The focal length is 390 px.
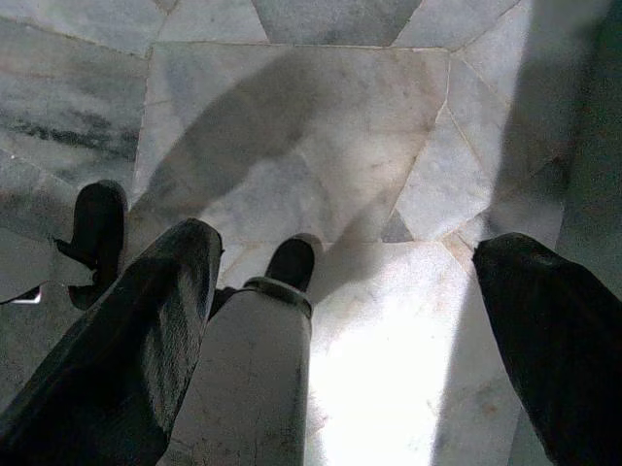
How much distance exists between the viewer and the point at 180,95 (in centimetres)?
60.9

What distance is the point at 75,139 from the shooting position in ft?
1.97

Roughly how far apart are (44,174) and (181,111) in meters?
0.23

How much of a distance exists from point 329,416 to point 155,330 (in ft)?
2.15

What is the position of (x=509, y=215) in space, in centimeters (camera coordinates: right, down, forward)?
(32.5, -2.3, 64.8)

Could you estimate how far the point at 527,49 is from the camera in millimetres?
633

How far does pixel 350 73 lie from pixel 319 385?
50.6 centimetres

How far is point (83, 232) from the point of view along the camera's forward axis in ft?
1.82

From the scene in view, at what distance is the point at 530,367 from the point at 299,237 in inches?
21.93

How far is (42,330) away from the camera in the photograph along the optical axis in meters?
0.61

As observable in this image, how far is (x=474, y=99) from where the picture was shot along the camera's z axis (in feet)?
2.08

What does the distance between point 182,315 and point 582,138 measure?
0.68 meters

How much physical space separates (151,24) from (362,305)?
1.804 ft

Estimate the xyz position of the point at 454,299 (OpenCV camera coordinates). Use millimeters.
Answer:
(235, 117, 652)

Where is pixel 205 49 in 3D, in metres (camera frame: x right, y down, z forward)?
(-0.166, -0.279, 0.607)

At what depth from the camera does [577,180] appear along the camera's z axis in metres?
0.58

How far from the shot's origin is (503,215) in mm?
647

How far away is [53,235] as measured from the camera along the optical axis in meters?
0.61
